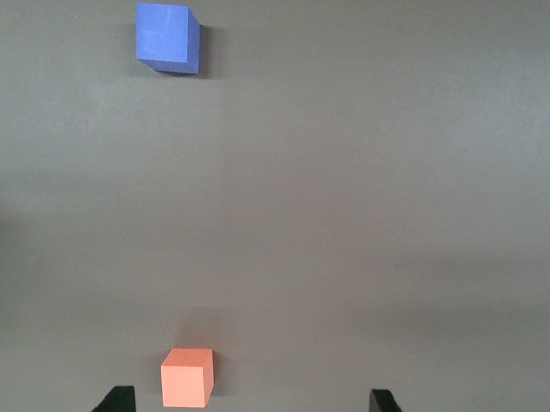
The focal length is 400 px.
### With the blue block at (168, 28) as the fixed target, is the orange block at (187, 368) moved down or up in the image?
up

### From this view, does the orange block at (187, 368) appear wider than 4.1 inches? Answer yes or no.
no

